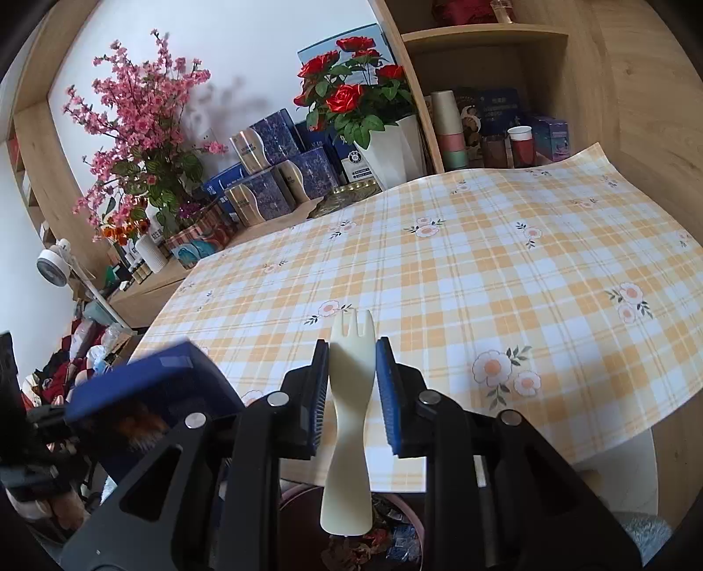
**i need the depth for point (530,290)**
roughly 266 millimeters

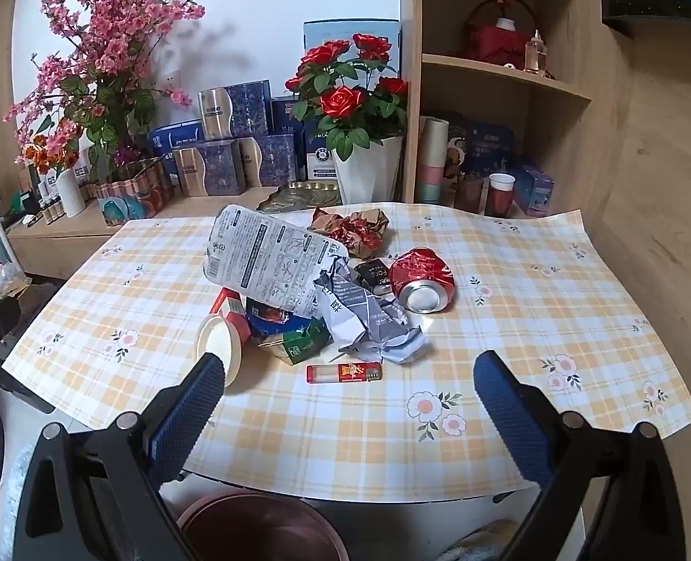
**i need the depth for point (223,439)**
roughly 285 millimeters

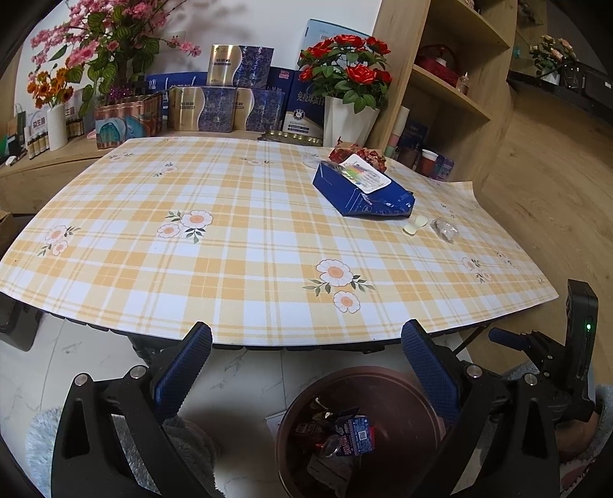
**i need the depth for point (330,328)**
roughly 191 millimeters

